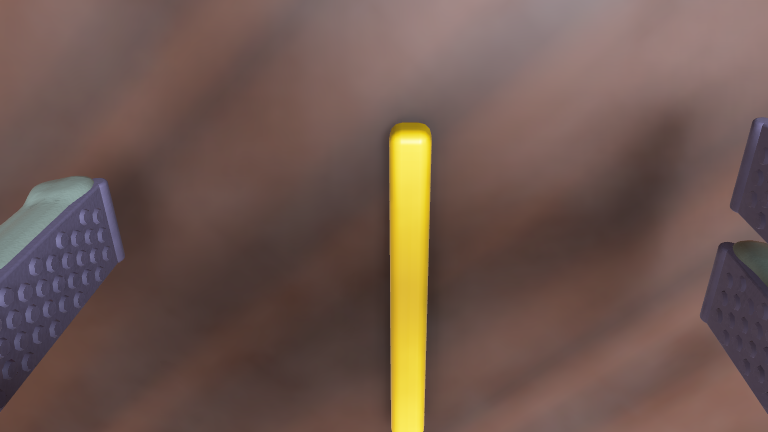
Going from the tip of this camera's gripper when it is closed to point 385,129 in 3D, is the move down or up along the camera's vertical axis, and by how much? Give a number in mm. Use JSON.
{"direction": "up", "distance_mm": 22}

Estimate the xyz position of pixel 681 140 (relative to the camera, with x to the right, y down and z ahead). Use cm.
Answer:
(7.2, -1.8, 15.8)

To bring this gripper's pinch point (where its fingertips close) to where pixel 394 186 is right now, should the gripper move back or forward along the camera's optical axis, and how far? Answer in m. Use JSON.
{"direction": "forward", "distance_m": 0.027}

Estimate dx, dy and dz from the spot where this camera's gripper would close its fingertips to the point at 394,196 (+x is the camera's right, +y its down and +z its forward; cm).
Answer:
(-0.3, -0.5, 2.8)

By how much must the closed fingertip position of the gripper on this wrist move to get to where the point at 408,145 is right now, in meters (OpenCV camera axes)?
(0.000, -0.017, 0.021)

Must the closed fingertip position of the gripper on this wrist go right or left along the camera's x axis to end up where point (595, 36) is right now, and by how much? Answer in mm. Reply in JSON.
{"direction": "right", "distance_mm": 42}

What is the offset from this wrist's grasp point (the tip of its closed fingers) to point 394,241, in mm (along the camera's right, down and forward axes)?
(-3, 6, 34)

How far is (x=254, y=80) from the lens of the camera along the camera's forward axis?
0.510 ft

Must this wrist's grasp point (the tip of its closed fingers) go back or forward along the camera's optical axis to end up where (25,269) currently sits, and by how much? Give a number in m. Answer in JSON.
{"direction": "back", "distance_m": 0.027}

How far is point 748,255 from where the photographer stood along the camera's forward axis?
0.402 feet

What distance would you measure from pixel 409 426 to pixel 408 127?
0.093m

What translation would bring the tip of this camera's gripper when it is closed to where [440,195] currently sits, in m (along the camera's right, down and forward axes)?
(0.009, -0.006, 0.038)

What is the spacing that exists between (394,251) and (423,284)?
0.041 feet

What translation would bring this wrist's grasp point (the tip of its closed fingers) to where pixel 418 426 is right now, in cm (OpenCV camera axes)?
(0.4, 6.2, 6.4)

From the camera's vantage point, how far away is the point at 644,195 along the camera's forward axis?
6.52 inches

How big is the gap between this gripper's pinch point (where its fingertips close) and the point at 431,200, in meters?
0.039

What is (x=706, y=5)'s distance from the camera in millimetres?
143

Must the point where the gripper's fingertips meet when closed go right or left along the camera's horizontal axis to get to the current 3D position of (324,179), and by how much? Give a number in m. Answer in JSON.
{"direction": "left", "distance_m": 0.021}

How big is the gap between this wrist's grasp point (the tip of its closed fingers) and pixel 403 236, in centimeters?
3.3
